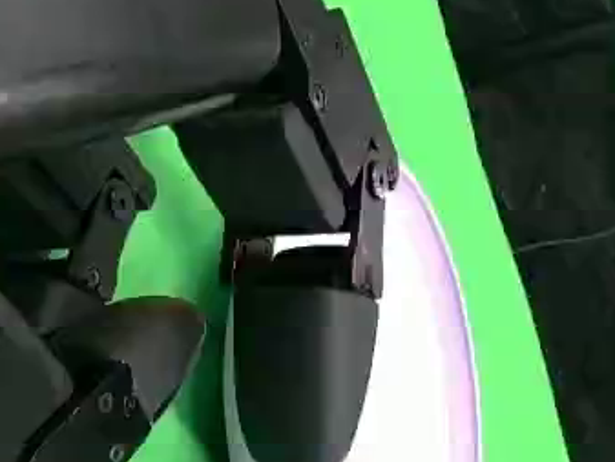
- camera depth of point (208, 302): 21.3 cm
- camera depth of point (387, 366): 30.8 cm
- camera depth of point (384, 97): 37.7 cm
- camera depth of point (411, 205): 32.4 cm
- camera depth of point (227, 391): 19.5 cm
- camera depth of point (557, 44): 79.3 cm
